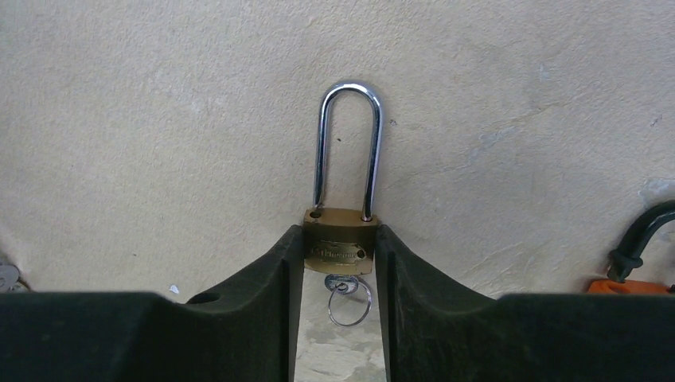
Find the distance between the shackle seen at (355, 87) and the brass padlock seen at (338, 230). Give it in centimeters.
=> 5.7 centimeters.
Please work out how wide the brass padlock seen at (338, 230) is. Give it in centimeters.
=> 2.4 centimeters.
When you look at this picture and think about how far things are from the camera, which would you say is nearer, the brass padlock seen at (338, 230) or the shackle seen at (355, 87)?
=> The shackle.
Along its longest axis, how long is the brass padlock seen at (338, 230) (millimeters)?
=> 79 millimeters.
